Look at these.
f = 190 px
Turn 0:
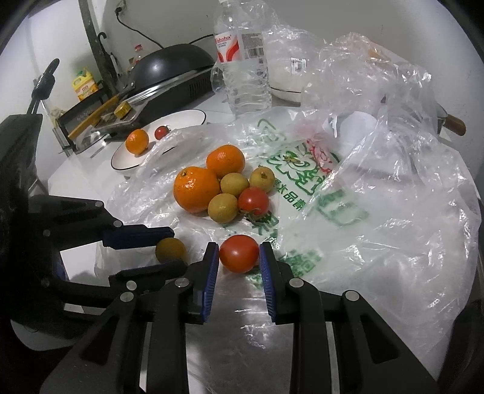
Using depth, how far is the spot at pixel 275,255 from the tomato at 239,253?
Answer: 1.3 inches
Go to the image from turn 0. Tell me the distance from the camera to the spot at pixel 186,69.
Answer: 15.8 inches
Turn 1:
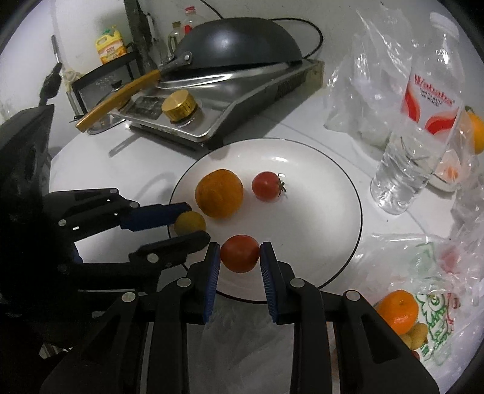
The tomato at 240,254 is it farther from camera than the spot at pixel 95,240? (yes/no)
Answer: no
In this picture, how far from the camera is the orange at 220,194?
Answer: 6.0 inches
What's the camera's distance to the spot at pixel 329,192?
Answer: 6.7 inches
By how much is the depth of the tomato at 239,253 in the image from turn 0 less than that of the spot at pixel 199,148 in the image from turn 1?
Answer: 5.8 inches
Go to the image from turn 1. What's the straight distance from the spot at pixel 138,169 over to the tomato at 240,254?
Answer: 9.1 inches
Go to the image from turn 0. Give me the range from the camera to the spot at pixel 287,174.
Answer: 7.4 inches
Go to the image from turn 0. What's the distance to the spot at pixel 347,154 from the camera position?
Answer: 5.4 inches
